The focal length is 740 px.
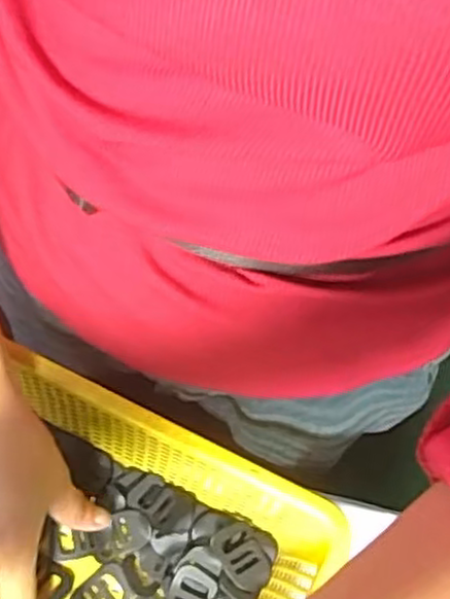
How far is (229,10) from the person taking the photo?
0.636ft

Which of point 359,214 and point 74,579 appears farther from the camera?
point 74,579

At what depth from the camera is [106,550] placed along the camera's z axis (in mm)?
433

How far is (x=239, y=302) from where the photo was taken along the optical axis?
318 millimetres

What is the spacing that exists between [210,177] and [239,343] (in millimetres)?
89

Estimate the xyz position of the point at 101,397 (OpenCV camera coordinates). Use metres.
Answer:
(-0.066, 0.052, 0.383)

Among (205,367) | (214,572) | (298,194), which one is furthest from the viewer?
(214,572)

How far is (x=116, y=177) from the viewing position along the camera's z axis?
285 millimetres

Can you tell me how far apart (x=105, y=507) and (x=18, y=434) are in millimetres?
97

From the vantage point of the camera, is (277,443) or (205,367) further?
(277,443)

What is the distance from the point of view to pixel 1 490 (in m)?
0.352

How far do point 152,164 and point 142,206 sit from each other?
0.021 m

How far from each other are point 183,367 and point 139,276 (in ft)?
0.188

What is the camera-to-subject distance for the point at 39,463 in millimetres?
365

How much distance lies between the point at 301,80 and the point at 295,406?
0.732ft

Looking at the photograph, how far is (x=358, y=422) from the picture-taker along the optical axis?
0.438 meters

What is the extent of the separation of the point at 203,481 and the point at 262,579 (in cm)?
7.2

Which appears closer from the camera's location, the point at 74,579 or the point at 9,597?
the point at 9,597

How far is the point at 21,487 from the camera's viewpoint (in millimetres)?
355

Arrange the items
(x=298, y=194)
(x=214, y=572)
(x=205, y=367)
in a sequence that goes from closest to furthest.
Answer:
1. (x=298, y=194)
2. (x=205, y=367)
3. (x=214, y=572)

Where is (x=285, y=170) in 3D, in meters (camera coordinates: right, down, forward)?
(0.020, -0.043, 0.256)

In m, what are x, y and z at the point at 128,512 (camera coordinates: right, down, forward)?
(-0.059, 0.129, 0.435)

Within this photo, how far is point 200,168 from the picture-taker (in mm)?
268
